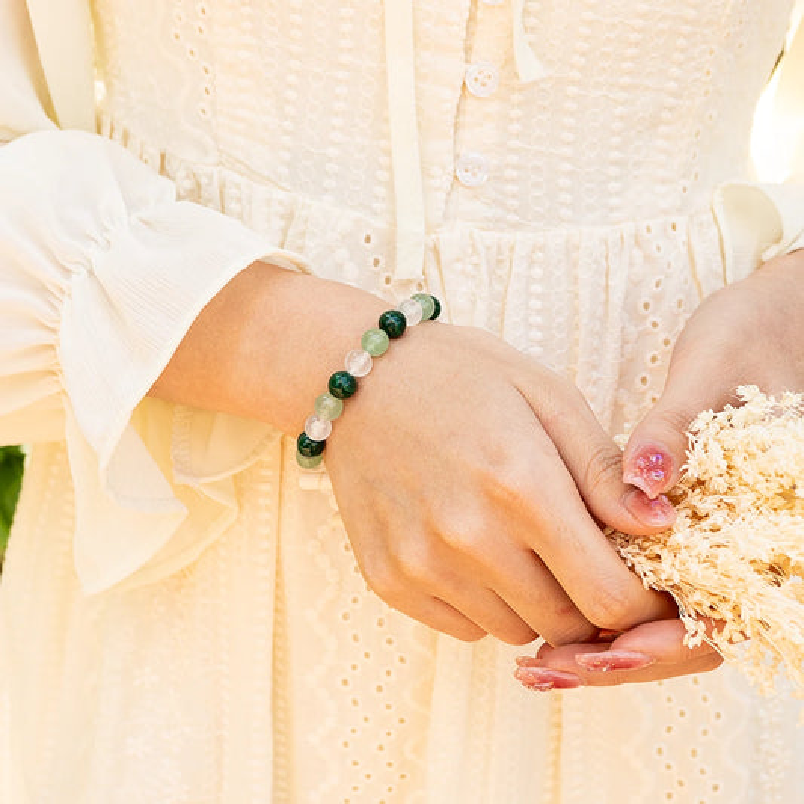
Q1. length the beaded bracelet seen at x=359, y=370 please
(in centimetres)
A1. 6.0cm

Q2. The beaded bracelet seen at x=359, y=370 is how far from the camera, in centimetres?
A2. 45.2cm

